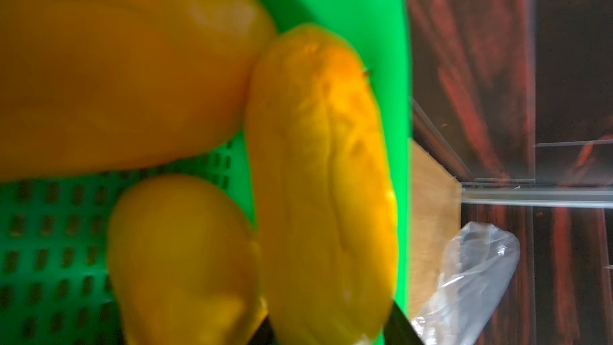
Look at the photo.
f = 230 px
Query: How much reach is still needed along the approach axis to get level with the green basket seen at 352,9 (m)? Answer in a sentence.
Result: The along-axis distance from the fingertips to the green basket seen at 352,9 works out to 0.053 meters.
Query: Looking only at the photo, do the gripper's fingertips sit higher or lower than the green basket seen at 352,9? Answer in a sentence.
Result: In the photo, the gripper's fingertips appear lower than the green basket seen at 352,9.
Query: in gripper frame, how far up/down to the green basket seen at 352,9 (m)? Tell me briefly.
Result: Shift 0.106 meters up.
